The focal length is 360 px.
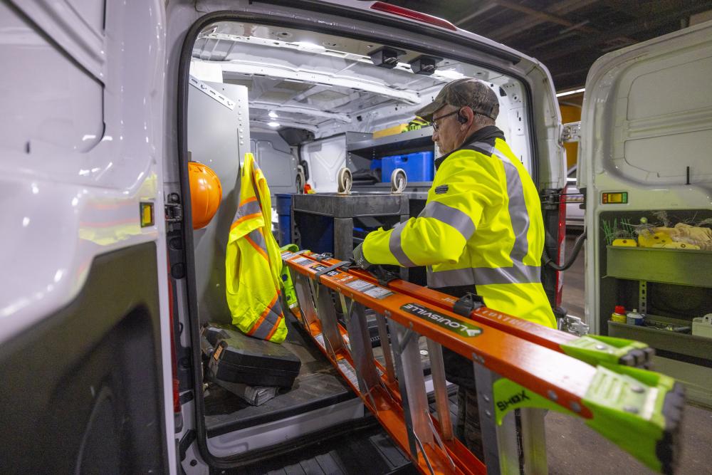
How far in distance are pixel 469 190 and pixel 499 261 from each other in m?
0.38

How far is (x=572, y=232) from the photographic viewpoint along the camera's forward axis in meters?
10.0

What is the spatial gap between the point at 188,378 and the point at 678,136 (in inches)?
141

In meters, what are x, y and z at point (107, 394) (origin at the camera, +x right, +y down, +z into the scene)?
(-0.53, 0.33, 0.76)

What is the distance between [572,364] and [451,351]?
0.81 metres

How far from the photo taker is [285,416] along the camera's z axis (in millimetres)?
2021

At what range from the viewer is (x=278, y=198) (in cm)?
492

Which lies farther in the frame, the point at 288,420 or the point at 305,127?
the point at 305,127

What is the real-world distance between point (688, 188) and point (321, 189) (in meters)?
5.93

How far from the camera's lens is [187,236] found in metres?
1.55

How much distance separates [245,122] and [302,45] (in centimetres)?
81

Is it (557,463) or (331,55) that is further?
(331,55)

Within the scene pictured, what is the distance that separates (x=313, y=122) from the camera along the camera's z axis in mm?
6773

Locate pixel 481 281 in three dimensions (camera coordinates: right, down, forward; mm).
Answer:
(589, 207, 1680)

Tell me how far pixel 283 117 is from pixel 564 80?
6086mm

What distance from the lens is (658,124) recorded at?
8.95 ft

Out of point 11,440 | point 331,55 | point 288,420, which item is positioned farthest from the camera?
point 331,55

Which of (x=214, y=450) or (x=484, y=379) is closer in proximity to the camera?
(x=484, y=379)

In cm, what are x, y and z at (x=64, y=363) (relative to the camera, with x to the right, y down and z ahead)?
(-45, 20, 56)

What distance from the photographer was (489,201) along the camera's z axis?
5.02ft

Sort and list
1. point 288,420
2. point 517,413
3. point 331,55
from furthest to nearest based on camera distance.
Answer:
point 331,55
point 288,420
point 517,413

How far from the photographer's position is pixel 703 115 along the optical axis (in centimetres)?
252

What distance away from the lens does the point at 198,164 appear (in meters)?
2.43
